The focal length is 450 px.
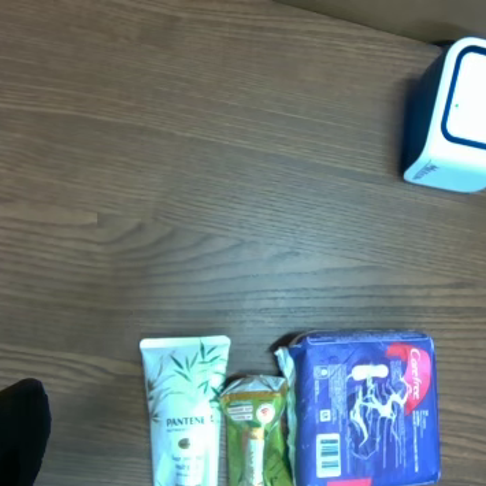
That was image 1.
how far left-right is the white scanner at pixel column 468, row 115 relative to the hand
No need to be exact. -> right by 0.18 m
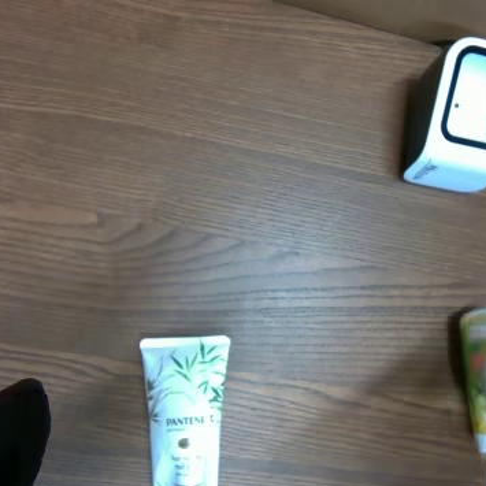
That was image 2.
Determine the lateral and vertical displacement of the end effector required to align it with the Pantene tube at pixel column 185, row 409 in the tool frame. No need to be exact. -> left by 0.07 m and down by 0.21 m
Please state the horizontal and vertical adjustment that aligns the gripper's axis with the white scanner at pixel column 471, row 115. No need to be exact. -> right by 0.18 m and up by 0.00 m
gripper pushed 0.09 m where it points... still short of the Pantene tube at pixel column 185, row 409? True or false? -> true
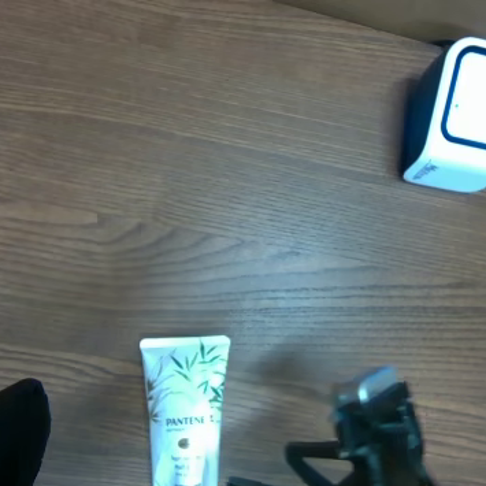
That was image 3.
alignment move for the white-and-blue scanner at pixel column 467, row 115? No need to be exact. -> right by 0.17 m and up by 0.00 m
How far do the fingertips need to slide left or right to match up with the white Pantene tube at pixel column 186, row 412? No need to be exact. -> left by 0.07 m
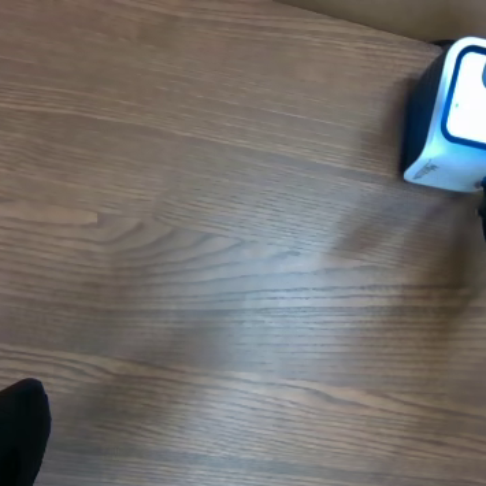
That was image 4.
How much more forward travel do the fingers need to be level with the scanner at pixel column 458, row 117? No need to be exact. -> approximately 0.34 m
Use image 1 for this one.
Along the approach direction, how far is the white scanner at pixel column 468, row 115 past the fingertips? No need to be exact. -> approximately 0.34 m
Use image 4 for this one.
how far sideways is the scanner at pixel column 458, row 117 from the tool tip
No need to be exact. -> right by 0.16 m
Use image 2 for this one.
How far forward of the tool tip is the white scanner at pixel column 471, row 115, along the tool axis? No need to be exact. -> approximately 0.34 m
